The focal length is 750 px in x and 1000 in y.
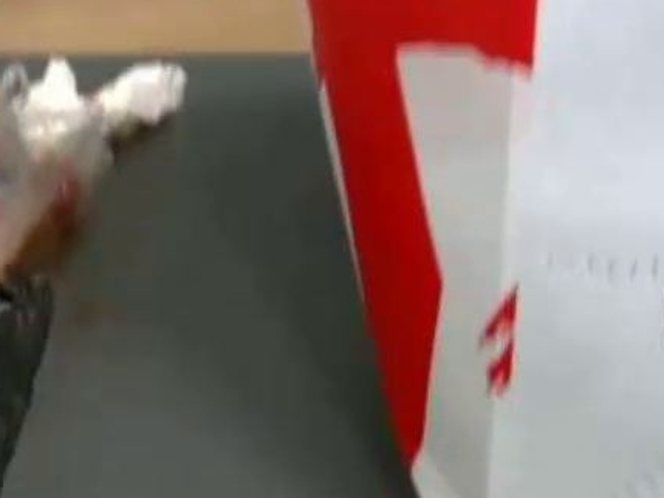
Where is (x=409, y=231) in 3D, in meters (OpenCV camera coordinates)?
(0.022, -0.004, 0.215)

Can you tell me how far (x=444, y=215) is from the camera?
20.0cm

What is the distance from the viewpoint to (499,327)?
0.648ft

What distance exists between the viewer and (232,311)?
0.35m

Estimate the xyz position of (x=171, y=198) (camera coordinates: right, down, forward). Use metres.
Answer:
(-0.091, -0.021, 0.422)

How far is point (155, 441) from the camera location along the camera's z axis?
29.3cm

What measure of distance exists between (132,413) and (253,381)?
0.05 m

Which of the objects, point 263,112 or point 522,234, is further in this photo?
point 263,112

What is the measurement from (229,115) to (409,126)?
311mm

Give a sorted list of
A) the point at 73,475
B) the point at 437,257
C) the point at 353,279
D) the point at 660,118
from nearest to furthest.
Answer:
the point at 660,118, the point at 437,257, the point at 73,475, the point at 353,279

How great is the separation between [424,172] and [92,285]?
0.22 m

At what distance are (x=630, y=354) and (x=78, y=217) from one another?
30.1cm

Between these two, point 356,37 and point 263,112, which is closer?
point 356,37

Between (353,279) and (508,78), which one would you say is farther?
(353,279)

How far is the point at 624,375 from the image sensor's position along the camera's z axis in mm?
198

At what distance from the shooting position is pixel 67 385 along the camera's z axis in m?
0.31

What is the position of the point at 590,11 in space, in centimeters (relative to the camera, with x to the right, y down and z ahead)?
(5.6, -3.9, 16.8)

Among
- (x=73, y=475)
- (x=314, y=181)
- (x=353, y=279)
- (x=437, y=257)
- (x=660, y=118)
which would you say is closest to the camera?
(x=660, y=118)

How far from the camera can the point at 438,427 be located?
0.23 metres

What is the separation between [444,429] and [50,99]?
0.32 metres

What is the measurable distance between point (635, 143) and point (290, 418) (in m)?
0.17

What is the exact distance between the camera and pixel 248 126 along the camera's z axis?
0.49 metres

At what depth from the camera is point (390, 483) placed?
0.28 m
